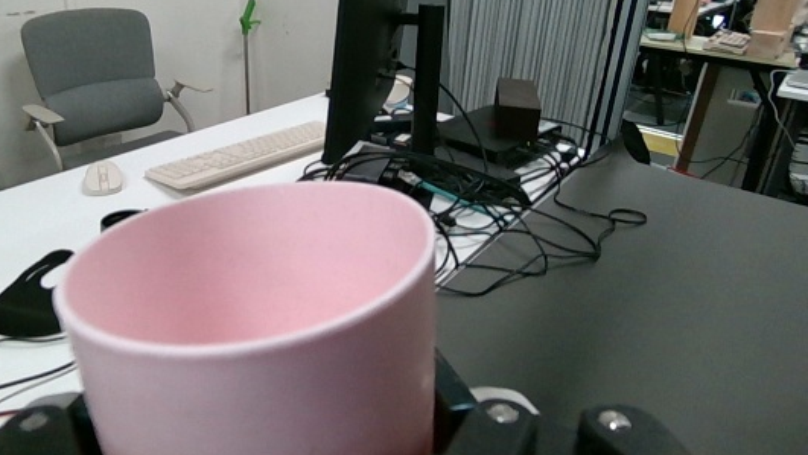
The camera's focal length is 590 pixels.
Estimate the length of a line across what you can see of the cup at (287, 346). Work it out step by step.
Real size ≈ 6.2 cm
Edges: (72, 346), (434, 346)
Size in the image = 434 − 72 = 362 px
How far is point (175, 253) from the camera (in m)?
0.140
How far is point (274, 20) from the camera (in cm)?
258.1
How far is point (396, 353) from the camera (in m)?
0.097
